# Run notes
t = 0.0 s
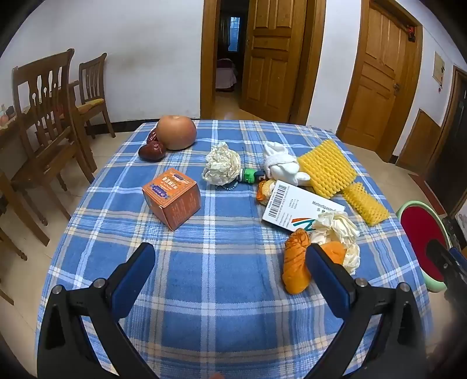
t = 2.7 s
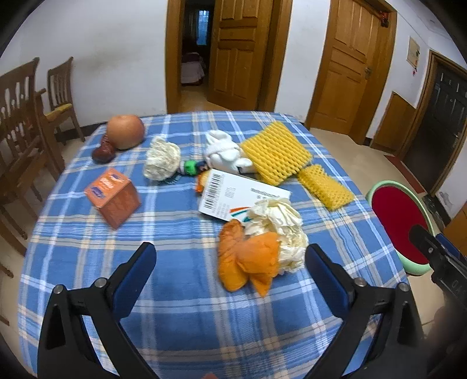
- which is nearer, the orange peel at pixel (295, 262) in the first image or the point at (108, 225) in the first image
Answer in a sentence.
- The orange peel at pixel (295, 262) in the first image is nearer.
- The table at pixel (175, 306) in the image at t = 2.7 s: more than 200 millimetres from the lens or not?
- No
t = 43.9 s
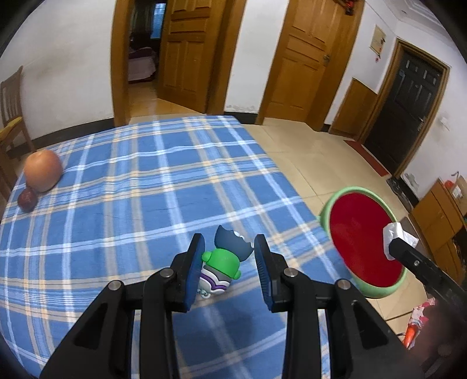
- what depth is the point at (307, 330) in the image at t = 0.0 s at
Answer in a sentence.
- Its depth is about 119 millimetres.
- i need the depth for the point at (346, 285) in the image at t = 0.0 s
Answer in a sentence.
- That's 62 millimetres.
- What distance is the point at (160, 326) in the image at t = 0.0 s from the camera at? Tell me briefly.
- Close to 117 millimetres.
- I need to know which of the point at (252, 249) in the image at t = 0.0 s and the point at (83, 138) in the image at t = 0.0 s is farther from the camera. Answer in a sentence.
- The point at (83, 138) in the image at t = 0.0 s is further away.
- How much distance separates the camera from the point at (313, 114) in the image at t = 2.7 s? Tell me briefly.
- 1573 millimetres from the camera.
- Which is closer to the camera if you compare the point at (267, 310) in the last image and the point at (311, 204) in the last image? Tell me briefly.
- Going with the point at (267, 310) in the last image.
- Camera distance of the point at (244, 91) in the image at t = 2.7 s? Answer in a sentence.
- I'd say 1689 millimetres.
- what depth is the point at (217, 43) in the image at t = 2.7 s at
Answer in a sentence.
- I'd say 1540 millimetres.
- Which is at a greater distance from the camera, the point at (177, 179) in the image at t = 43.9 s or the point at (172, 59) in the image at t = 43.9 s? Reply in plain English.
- The point at (172, 59) in the image at t = 43.9 s, I'd say.
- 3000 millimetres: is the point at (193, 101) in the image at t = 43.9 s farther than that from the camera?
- No
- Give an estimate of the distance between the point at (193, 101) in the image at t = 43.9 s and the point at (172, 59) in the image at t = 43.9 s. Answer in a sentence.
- I get 594 millimetres.
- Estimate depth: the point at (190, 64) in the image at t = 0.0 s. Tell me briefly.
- Maybe 1183 millimetres.
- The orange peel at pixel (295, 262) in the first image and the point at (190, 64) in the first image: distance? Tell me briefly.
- Looks like 1590 millimetres.
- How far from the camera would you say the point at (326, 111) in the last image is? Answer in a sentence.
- It's about 1825 millimetres away.
